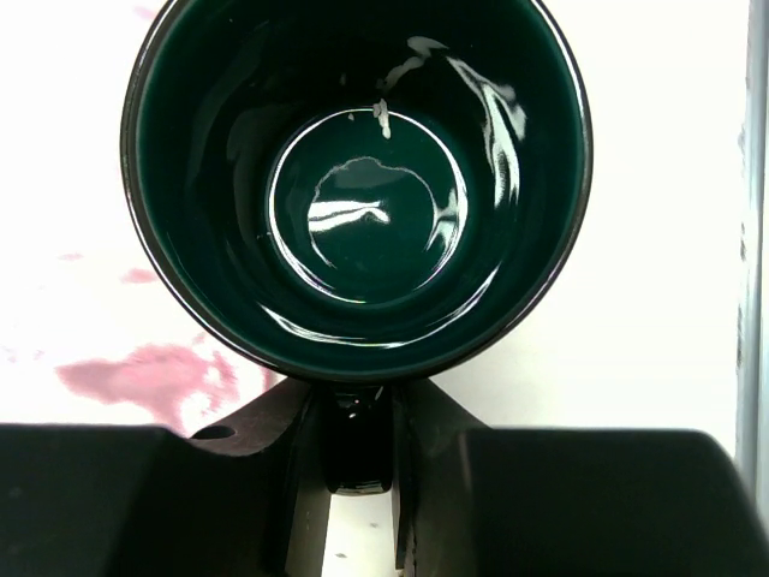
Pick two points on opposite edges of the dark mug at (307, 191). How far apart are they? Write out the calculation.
True size ≈ 8.6 cm
Edge pixels: (126, 191), (588, 191)
Size in the image = 588 − 126 = 462 px
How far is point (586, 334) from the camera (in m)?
0.224
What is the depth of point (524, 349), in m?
0.224
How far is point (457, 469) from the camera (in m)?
0.033
